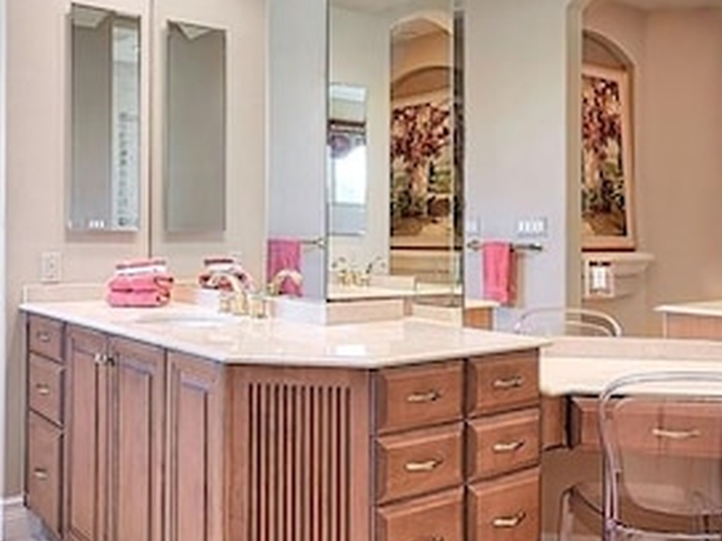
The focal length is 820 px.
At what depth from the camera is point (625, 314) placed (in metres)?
2.72

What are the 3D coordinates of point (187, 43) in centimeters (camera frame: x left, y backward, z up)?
(69, -312, 90)

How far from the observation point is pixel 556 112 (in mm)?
2787

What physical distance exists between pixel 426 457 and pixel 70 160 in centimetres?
183

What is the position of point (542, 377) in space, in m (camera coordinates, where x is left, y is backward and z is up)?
(-0.50, -2.44, -0.30)

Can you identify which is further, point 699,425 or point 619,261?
point 619,261

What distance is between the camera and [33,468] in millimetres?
2848

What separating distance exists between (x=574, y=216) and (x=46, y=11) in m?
2.02

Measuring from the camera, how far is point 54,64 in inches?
115

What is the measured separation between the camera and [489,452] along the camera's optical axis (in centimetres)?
208

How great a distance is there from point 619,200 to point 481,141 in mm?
470

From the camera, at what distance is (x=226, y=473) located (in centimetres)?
187

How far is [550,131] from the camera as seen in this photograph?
2.79 m

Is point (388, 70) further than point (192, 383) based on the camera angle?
Yes

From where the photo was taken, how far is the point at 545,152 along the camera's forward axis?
2803 mm

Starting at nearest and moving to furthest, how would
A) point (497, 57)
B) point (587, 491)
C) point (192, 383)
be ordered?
point (192, 383)
point (587, 491)
point (497, 57)

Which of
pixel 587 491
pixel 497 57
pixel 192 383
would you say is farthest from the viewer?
pixel 497 57

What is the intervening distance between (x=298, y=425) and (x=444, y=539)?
0.44 meters

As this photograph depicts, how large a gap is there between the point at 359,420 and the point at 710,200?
1475mm

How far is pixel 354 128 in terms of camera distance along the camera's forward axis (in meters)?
2.63

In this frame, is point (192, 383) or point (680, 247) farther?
point (680, 247)

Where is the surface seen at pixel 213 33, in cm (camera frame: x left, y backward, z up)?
(57, -305, 92)

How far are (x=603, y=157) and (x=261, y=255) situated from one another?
118 cm
